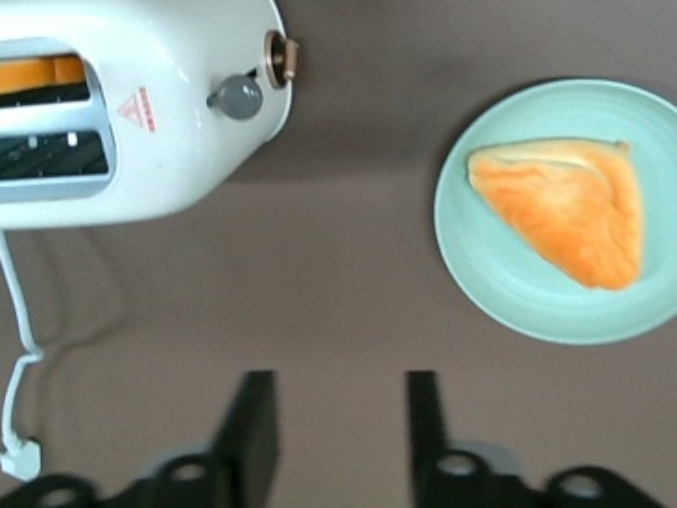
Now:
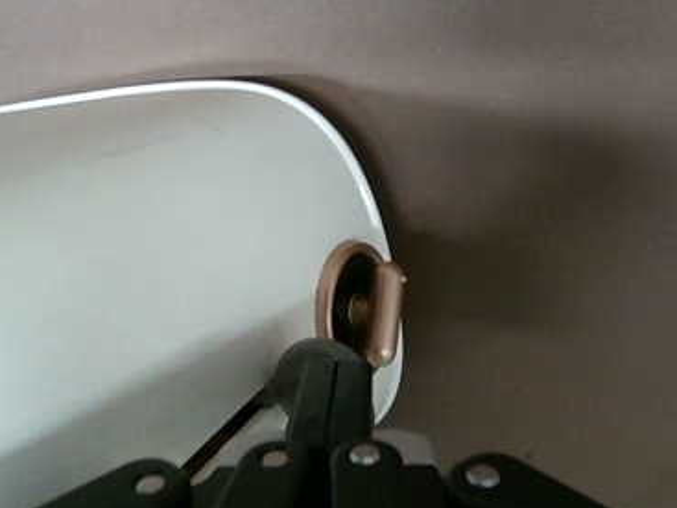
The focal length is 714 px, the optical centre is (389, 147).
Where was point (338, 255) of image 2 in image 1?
[269, 34]
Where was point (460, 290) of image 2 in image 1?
[318, 65]
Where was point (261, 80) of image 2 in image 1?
out of view
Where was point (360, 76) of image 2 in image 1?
out of view
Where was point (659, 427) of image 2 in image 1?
[406, 119]
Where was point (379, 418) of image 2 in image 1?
on the gripper
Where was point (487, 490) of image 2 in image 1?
on the gripper
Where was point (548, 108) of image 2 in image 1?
out of view
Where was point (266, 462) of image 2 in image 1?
on the gripper
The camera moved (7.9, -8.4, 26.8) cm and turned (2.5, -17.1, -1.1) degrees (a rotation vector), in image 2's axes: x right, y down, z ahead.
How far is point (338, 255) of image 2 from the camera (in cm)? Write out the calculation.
In image 1: (269, 34)
Lens distortion: small
Without the rotation = (269, 34) rotated by (-2.5, 17.1, 1.1) degrees = (486, 66)
Parallax in y = 66 − 255 = -189 px
Pixels from centre = 66 − 147 = -81 px
Depth = (focal length × move down − pixels from centre × move ahead) / parallax = (714 × (-8.4) − (-81) × 26.8) / (-189) = (-5997.6 − (-2170.8)) / (-189) = -3826.8 / (-189) = 20.2 cm
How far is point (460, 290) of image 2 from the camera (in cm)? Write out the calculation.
In image 1: (318, 65)
Lens distortion: small
Without the rotation = (318, 65) rotated by (-2.5, 17.1, 1.1) degrees = (534, 96)
Parallax in y = 96 − 290 = -194 px
Pixels from centre = 96 − 147 = -51 px
Depth = (focal length × move down − pixels from centre × move ahead) / parallax = (714 × (-8.4) − (-51) × 26.8) / (-194) = (-5997.6 − (-1366.8)) / (-194) = -4630.8 / (-194) = 23.9 cm
